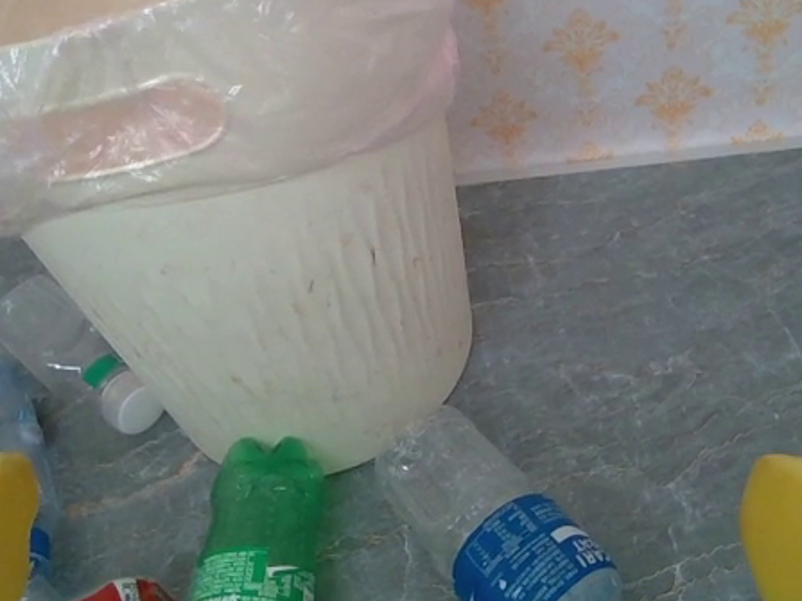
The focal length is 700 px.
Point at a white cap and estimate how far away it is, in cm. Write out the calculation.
Location: (133, 409)
Edges: (105, 382), (149, 426)
Size in the image = √((149 - 105)² + (426 - 382)²) = 62 px
Actual size ≈ 4.3 cm
Distance from the camera = focal length · actual size / size in the image = 700 · 4.3 / 62 = 48.5 cm
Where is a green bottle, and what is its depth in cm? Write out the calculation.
Location: (252, 594)
Edges: (203, 547), (316, 555)
Size in the image = √((316 - 203)² + (555 - 547)²) = 113 px
Actual size ≈ 5.6 cm
Distance from the camera = focal length · actual size / size in the image = 700 · 5.6 / 113 = 34.7 cm
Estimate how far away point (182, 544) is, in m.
0.41
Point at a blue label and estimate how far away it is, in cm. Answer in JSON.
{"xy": [523, 558], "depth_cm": 29.6}
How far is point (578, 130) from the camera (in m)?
0.63
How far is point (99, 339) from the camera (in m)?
0.50
